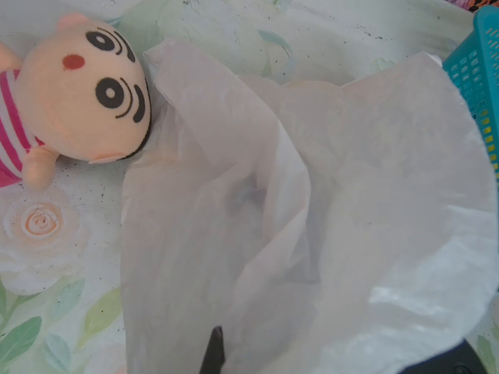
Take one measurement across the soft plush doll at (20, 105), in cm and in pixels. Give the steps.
Real span ≈ 12.4 cm
Edges: (4, 44), (42, 189)
Apparent span = √((42 - 4)² + (189 - 44)²) = 150 px
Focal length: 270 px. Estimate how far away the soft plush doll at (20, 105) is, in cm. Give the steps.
Distance from the camera = focal length · real span / apparent span = 270 · 12.4 / 150 = 22.3 cm
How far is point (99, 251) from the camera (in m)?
0.266
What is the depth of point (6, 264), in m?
0.247
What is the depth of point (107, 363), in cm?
25.5
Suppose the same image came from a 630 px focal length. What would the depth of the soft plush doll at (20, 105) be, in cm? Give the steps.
Distance from the camera = focal length · real span / apparent span = 630 · 12.4 / 150 = 52.1 cm
